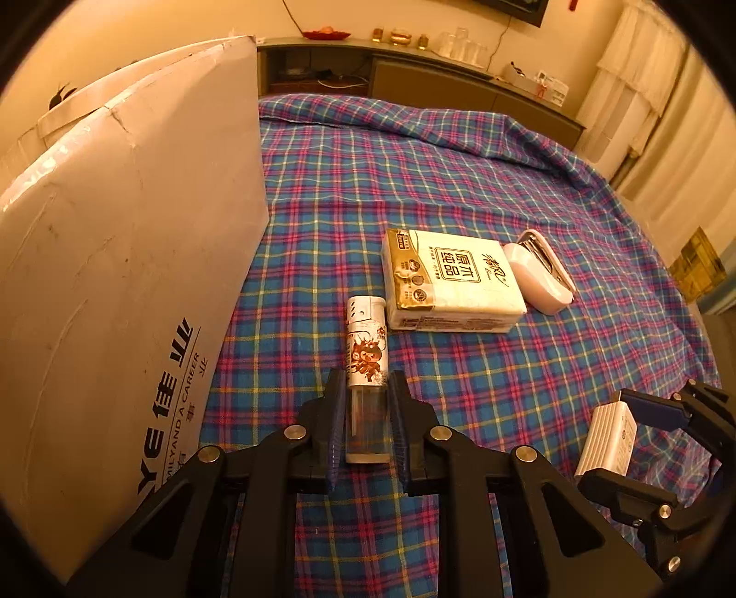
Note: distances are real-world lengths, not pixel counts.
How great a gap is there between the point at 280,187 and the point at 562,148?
344 mm

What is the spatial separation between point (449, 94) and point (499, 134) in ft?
3.464

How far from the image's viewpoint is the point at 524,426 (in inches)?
4.96

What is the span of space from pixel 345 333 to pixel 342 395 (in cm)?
4.4

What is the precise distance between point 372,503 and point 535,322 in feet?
0.475

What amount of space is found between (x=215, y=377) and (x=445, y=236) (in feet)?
0.470

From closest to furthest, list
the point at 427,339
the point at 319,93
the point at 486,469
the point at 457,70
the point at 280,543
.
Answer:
the point at 280,543 < the point at 486,469 < the point at 427,339 < the point at 457,70 < the point at 319,93

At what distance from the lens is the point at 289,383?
0.126 metres

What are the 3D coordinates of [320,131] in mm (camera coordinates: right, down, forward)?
(-45, -182, 254)

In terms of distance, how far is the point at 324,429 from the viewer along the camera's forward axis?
3.22 inches

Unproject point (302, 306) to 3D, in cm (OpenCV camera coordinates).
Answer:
(-3.2, 0.0, 14.8)

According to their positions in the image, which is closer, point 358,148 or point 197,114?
point 197,114

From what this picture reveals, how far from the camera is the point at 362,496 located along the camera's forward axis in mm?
102

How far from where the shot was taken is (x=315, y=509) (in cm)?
9.7

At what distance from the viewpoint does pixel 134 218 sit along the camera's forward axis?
49 mm

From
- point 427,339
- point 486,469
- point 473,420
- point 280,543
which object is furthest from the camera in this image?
point 427,339

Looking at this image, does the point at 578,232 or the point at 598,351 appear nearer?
the point at 598,351

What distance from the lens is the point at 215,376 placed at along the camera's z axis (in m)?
0.122

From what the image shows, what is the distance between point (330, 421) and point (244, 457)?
0.030m

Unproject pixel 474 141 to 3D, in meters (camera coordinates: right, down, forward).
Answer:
(0.122, -0.182, 0.261)

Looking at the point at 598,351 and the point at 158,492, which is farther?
the point at 598,351

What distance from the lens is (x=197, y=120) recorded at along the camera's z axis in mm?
62

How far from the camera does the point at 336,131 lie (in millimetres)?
257
